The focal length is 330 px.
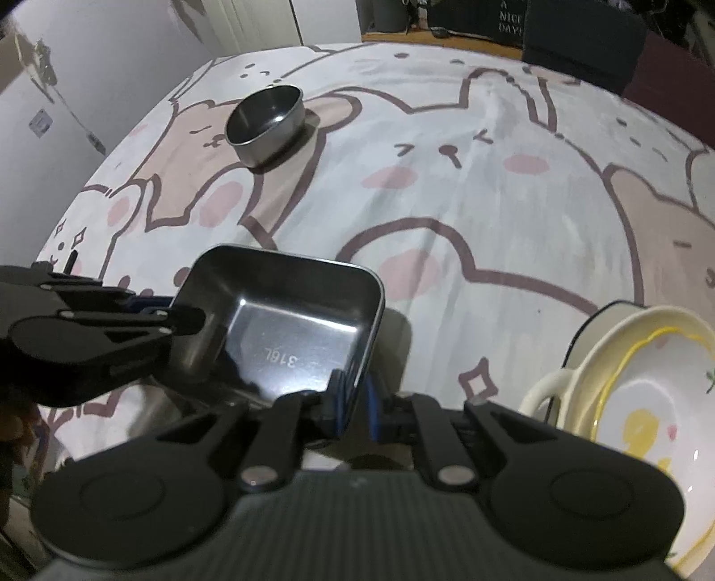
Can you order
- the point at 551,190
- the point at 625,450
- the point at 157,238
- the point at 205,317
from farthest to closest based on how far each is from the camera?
the point at 157,238, the point at 551,190, the point at 205,317, the point at 625,450

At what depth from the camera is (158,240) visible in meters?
0.300

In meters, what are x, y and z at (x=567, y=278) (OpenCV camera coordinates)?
(0.164, -0.020, 0.223)

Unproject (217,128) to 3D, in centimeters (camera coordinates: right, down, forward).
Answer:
(-19.0, -23.9, 37.7)

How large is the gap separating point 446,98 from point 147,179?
15.62 inches

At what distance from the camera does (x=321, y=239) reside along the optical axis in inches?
10.49

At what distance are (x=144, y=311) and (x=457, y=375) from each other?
196 millimetres

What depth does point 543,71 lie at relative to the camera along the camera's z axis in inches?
14.00

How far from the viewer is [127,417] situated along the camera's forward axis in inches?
8.68

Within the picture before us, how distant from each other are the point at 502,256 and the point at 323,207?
15.6 cm

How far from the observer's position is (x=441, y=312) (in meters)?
0.227

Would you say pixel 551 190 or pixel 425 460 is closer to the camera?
pixel 425 460

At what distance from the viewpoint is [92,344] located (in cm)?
9.9

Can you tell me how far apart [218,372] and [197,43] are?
1.127 m

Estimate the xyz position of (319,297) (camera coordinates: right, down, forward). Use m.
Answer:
(-0.024, -0.004, 0.207)

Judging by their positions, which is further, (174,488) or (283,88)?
(283,88)

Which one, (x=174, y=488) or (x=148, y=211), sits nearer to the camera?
(x=174, y=488)

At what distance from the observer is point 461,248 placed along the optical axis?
246mm

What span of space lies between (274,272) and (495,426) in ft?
0.540

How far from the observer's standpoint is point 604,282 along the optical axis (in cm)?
21.6

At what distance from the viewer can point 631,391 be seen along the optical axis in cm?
15.1

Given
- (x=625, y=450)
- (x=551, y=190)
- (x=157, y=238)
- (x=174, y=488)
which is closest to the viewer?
(x=174, y=488)

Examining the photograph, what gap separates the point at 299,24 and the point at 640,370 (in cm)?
239.0
